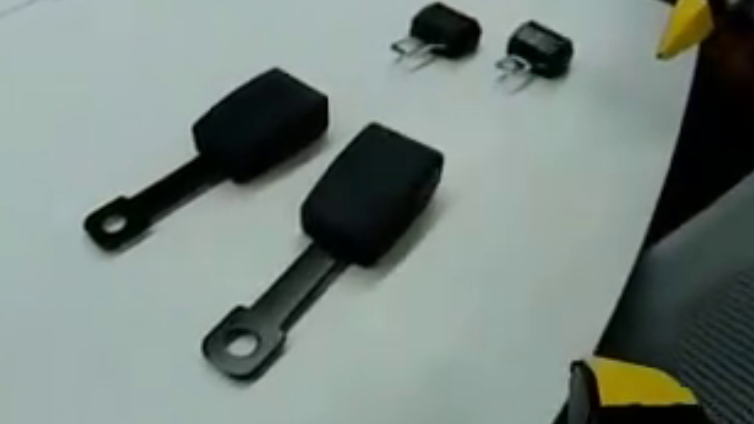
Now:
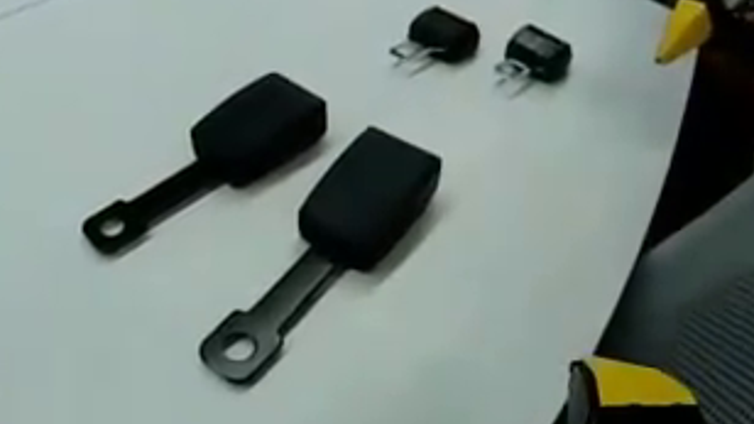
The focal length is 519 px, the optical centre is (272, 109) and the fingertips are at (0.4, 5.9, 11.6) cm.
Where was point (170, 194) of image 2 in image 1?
[172, 190]
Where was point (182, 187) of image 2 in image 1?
[184, 183]
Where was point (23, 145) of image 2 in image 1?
[27, 140]
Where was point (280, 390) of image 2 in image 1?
[282, 387]
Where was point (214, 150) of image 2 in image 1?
[216, 146]
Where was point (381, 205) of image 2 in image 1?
[383, 201]
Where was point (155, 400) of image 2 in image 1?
[156, 398]
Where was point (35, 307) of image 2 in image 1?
[44, 299]
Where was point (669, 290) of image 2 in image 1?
[670, 287]
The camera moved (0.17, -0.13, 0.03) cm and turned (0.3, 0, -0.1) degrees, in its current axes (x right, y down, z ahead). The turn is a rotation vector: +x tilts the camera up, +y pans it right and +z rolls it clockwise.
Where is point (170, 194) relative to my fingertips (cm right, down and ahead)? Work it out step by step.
In image 1: (172, 190)
Lens distortion: small
With the camera's turn undone = (172, 190) rotated by (-0.3, 0, 0.1) degrees = (172, 193)
Disparity in x = 172 − 170 = 2 px, too small to triangulate
Depth by eye ≈ 28.1 cm
Right of the camera ≈ -5.7 cm
Down from the camera ≈ 4.7 cm
From the fingertips = (right, down, depth) − fingertips = (-5.7, 4.7, 28.1) − (0.4, 5.9, 11.6) = (-6.1, -1.2, 16.5) cm
Is that point where the fingertips would close? no
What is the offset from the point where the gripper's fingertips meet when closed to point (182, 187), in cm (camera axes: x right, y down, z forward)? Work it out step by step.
In image 1: (184, 183)
Lens distortion: small
With the camera's turn undone = (184, 183) rotated by (-0.3, 0, 0.1) degrees = (184, 186)
Disparity in x = 184 − 182 = 2 px, too small to triangulate
Depth by eye ≈ 28.6 cm
Right of the camera ≈ -5.1 cm
Down from the camera ≈ 4.4 cm
From the fingertips = (right, down, depth) − fingertips = (-5.1, 4.4, 28.6) − (0.4, 5.9, 11.6) = (-5.5, -1.5, 17.0) cm
Is that point where the fingertips would close? no
